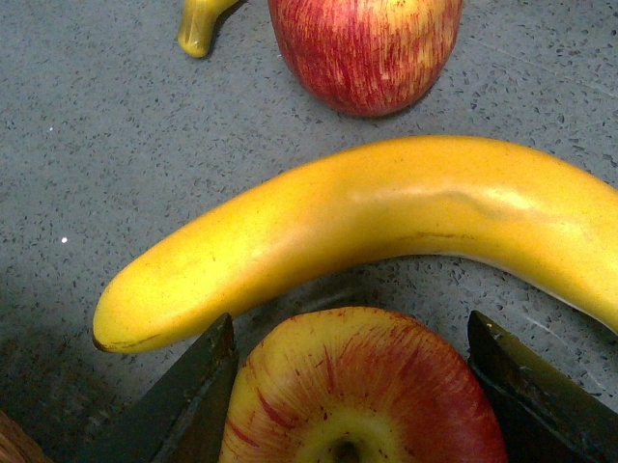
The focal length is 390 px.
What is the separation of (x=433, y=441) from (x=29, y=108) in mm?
266

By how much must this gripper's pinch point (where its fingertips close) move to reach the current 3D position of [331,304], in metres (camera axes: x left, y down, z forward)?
(0.000, 0.005, 0.047)

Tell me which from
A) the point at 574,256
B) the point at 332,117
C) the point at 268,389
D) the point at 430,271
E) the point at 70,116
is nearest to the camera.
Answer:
the point at 268,389

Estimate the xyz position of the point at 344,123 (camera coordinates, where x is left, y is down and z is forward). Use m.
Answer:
(-0.016, -0.051, 0.174)

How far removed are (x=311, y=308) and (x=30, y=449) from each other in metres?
0.10

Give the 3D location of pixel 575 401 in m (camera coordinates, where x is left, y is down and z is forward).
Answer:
(-0.046, 0.029, 0.066)

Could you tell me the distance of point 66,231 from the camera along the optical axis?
18.6cm

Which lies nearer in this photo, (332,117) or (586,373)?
(586,373)

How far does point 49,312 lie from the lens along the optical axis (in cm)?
17.3

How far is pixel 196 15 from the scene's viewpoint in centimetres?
19.5

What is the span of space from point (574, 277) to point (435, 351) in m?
0.06

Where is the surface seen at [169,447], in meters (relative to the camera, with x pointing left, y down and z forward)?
(0.025, 0.037, 0.067)

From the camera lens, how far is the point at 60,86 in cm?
22.5

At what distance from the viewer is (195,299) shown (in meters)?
0.12

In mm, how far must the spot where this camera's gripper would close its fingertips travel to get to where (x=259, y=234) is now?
40

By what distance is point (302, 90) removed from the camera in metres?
0.19

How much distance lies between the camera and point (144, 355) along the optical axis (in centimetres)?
15.7

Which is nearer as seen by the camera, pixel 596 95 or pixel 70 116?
pixel 596 95

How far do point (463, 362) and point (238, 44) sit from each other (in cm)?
19.3

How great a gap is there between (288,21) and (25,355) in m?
0.18

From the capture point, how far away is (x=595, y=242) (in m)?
0.10

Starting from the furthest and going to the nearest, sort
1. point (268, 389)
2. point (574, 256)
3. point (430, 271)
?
point (430, 271) > point (574, 256) > point (268, 389)

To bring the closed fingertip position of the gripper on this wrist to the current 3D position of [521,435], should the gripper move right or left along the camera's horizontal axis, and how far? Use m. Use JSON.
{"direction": "right", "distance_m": 0.031}

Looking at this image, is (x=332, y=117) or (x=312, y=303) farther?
(x=332, y=117)

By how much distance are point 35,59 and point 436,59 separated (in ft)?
0.80

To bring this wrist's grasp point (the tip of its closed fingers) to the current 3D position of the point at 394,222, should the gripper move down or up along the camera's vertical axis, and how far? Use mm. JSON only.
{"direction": "up", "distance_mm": 26}

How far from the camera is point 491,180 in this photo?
0.11 metres
